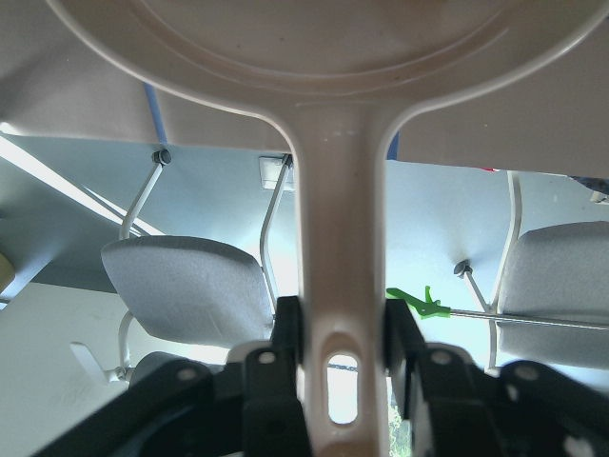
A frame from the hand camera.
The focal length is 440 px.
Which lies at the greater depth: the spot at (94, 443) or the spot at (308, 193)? spot at (308, 193)
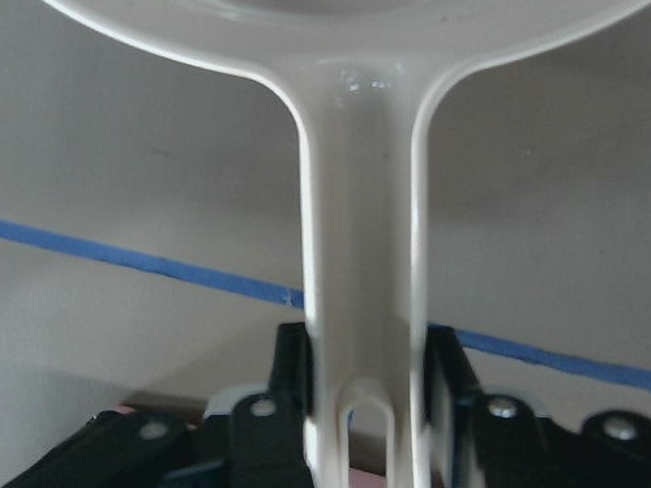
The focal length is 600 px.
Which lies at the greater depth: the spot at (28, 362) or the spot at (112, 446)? spot at (28, 362)
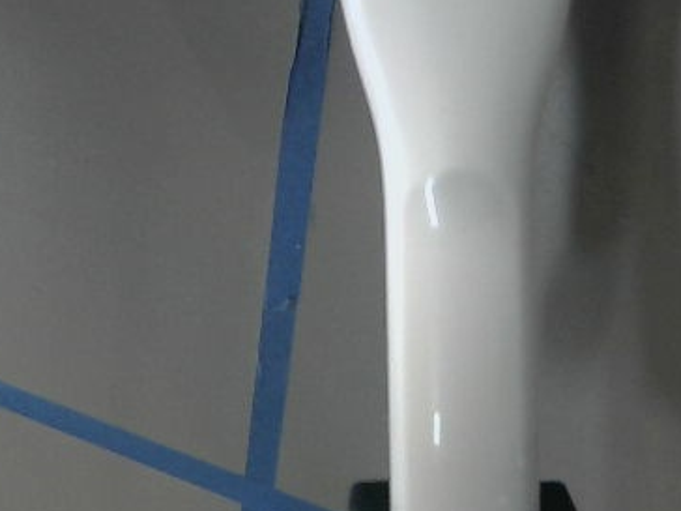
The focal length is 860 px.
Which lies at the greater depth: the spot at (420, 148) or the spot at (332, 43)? spot at (332, 43)
